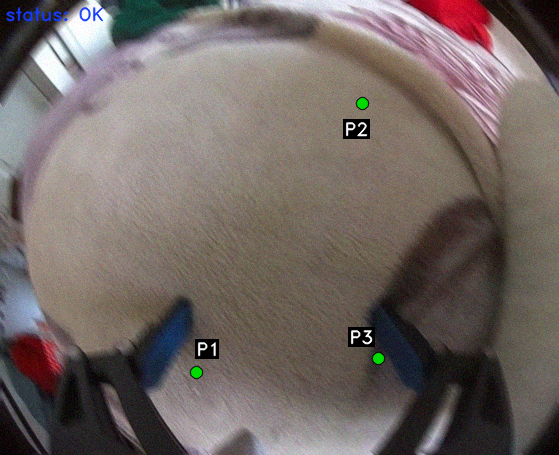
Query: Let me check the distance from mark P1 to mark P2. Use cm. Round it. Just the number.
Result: 21
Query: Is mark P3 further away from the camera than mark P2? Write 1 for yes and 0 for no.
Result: 0
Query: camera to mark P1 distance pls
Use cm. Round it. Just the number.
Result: 10
